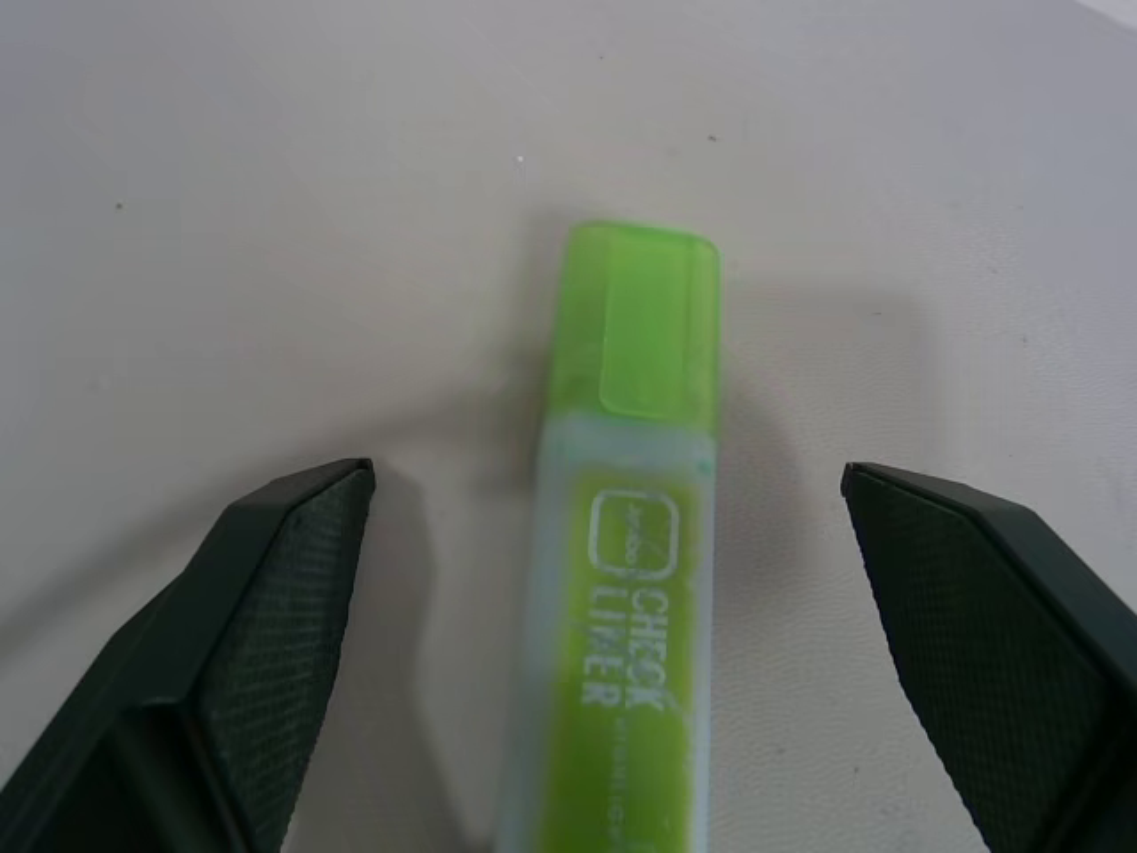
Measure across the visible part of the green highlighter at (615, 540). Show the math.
Actual span ≈ 2.3 cm
Opposite edges: (534, 536), (712, 545)
Apparent span = √((712 − 534)² + (545 − 536)²) = 178 px
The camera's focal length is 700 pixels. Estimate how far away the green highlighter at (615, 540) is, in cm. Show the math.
Depth = focal length × actual span / apparent span = 700 × 2.3 / 178 = 9.0 cm
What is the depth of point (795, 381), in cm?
11.9
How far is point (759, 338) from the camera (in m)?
0.121
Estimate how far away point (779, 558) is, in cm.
10.7
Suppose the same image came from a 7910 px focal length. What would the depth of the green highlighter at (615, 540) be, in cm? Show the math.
Depth = focal length × actual span / apparent span = 7910 × 2.3 / 178 = 102.2 cm
